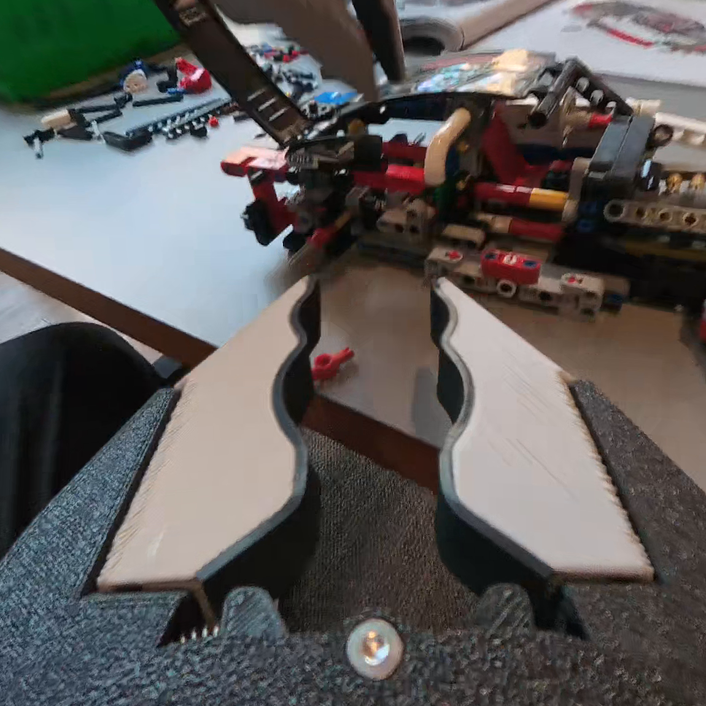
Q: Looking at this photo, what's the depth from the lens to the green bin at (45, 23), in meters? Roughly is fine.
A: 0.51 m
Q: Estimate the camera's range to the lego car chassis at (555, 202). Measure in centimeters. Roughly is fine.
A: 19 cm
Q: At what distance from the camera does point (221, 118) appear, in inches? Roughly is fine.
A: 16 in
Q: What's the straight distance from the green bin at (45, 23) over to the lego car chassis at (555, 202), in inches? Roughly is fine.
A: 23 in
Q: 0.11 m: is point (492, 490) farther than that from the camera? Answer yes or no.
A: No
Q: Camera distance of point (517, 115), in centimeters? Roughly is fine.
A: 19 cm
